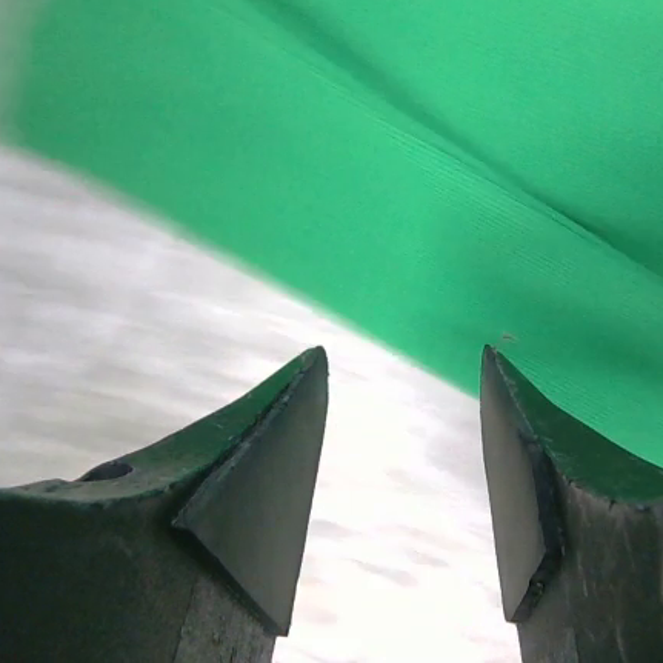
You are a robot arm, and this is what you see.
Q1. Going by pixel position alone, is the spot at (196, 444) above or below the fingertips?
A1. below

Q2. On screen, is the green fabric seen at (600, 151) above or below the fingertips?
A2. above

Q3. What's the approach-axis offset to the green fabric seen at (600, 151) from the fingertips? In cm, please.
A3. 7.5

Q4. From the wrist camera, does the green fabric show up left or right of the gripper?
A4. right

